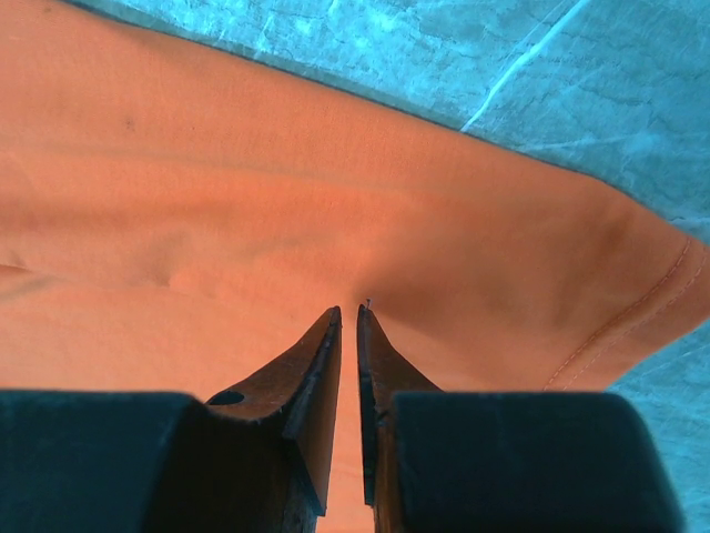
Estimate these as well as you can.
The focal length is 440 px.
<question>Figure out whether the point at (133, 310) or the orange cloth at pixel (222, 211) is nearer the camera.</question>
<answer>The orange cloth at pixel (222, 211).</answer>
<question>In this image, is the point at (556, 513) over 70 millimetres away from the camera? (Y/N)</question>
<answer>N.</answer>
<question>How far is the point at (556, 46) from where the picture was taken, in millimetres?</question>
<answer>116 millimetres.</answer>
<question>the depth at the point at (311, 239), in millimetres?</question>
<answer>157 millimetres.</answer>
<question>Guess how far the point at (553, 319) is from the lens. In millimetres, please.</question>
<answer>158 millimetres.</answer>
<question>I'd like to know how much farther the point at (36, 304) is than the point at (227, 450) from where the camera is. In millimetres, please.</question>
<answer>155 millimetres.</answer>
